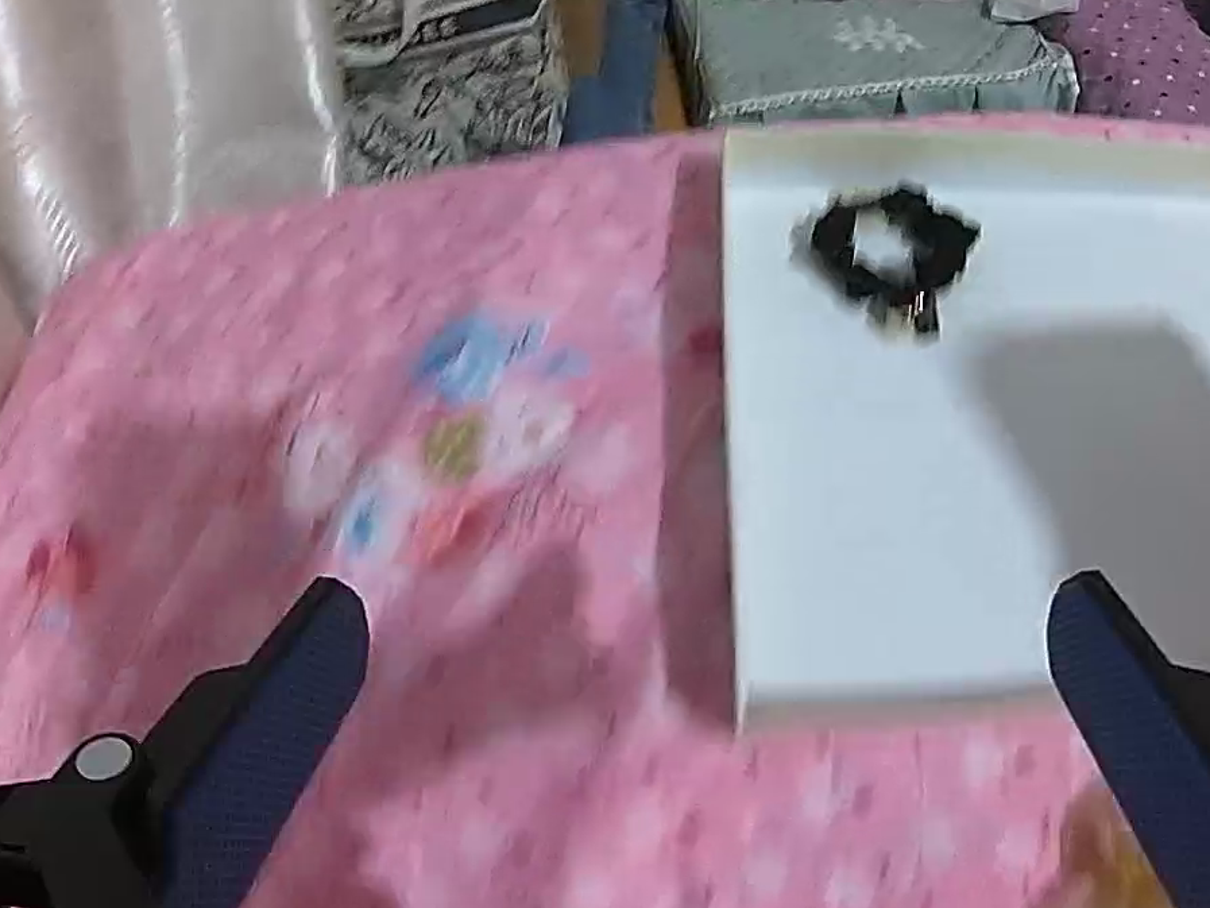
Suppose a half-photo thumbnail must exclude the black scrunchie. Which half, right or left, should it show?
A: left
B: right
A
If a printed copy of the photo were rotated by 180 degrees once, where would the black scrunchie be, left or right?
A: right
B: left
B
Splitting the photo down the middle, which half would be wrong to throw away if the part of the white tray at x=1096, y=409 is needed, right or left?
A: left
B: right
B
